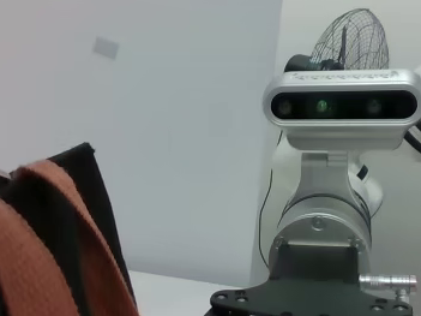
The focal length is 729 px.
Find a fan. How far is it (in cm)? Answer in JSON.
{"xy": [348, 41], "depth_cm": 235.2}
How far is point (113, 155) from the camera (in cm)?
89.6
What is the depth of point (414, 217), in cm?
234.9
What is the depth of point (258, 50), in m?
0.86
